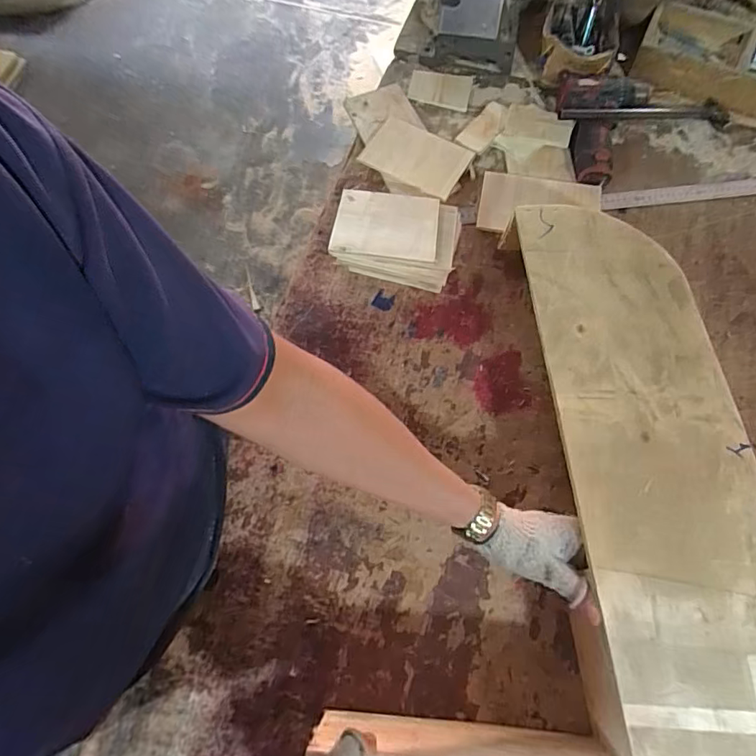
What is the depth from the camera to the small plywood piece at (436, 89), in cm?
86.2
